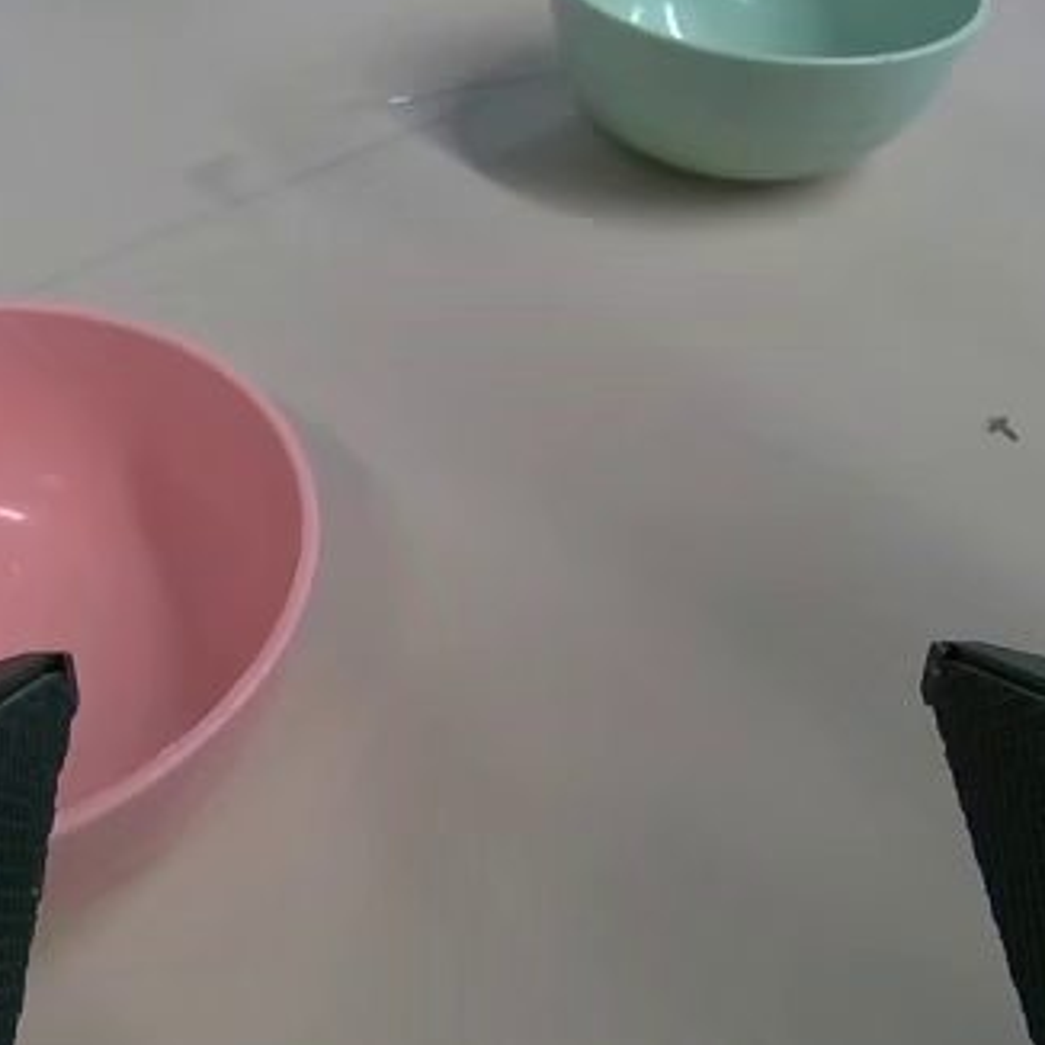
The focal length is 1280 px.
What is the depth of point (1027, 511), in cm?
29.8
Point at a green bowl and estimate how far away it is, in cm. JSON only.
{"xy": [806, 30], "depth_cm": 42.9}
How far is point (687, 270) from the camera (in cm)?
36.9
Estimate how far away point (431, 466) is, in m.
0.311
